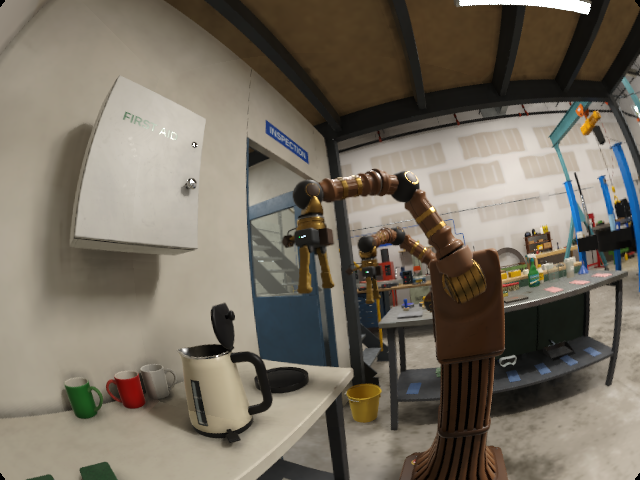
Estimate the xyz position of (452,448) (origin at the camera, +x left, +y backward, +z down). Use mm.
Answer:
(-524, -579, 825)

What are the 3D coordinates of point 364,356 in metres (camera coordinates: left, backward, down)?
(-0.541, -2.630, 1.416)

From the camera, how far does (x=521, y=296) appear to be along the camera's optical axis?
45.19 inches

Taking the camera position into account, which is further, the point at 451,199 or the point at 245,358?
the point at 451,199

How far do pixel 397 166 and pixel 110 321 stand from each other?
8526mm

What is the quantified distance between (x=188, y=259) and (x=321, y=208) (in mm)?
606

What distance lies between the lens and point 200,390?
1.249 feet

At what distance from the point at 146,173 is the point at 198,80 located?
0.79m

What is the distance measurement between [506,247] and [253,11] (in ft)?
26.82

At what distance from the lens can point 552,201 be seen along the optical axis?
5.19 metres

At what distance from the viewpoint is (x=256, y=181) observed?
2819mm

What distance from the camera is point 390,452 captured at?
1.07 meters

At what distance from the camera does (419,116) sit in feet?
6.71

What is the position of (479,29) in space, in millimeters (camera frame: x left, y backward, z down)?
(-1293, -1069, -1706)

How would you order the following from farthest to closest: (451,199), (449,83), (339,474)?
(451,199), (449,83), (339,474)

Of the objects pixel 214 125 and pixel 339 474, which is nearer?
pixel 339 474

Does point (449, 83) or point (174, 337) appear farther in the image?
point (449, 83)

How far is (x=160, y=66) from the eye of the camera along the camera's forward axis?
698 mm

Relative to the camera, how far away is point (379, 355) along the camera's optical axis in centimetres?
287.0

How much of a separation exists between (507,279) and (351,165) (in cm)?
766.7

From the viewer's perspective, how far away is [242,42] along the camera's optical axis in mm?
1283

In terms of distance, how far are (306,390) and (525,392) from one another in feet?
6.56

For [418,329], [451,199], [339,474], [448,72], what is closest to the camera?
[339,474]
